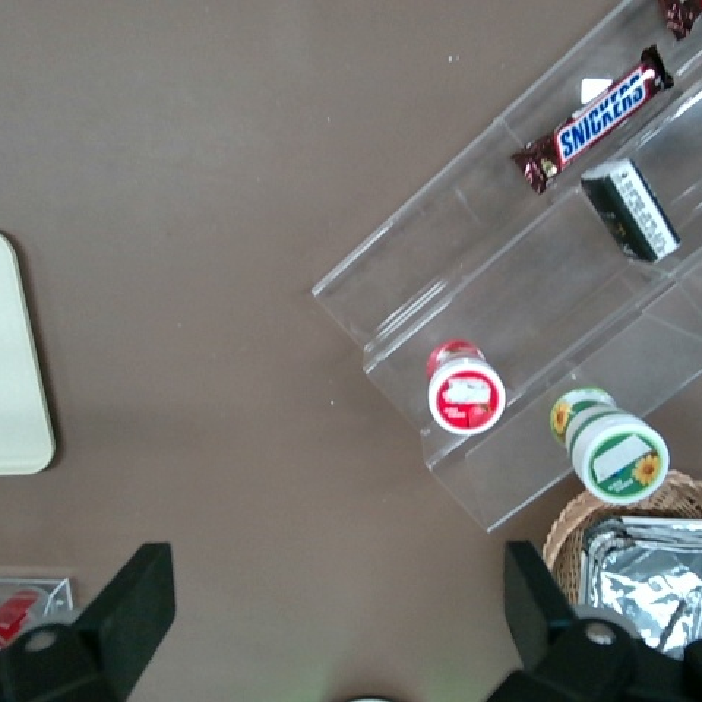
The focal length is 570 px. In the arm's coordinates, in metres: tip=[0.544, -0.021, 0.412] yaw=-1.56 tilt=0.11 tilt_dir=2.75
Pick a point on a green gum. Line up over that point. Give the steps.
Green gum: at (614, 446)
Where the gripper would land: (387, 308)
Offset right in the image ≈ 0.144 m
Offset up in the image ≈ -0.052 m
Image right, in the arm's axes = (cos(yaw), sin(yaw)) = (cos(-1.56), sin(-1.56)) = (0.011, -1.000)
Image up, in the arm's axes = (-sin(yaw), cos(yaw)) = (1.000, 0.011)
Move = offset right × image right + offset up × image up = 0.144 × (0.011, -1.000) + (-0.052) × (1.000, 0.011) = (-0.050, -0.145) m
New position = tip + move = (0.544, -0.021) + (-0.050, -0.145) = (0.494, -0.166) m
Distance to move = √((-0.050)² + (-0.145)²) = 0.153 m
Already lined up (within 0.02 m)? 0.153 ≥ 0.02, so no
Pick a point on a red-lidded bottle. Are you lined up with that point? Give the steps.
Red-lidded bottle: at (465, 389)
Where the gripper would land: (387, 308)
Offset right in the image ≈ 0.060 m
Offset up in the image ≈ -0.033 m
Image right, in the arm's axes = (cos(yaw), sin(yaw)) = (cos(-1.56), sin(-1.56)) = (0.011, -1.000)
Image up, in the arm's axes = (-sin(yaw), cos(yaw)) = (1.000, 0.011)
Move = offset right × image right + offset up × image up = 0.060 × (0.011, -1.000) + (-0.033) × (1.000, 0.011) = (-0.032, -0.060) m
New position = tip + move = (0.544, -0.021) + (-0.032, -0.060) = (0.512, -0.081) m
Distance to move = √((-0.032)² + (-0.060)²) = 0.068 m
Lined up (within 0.02 m)? 0.068 ≥ 0.02, so no
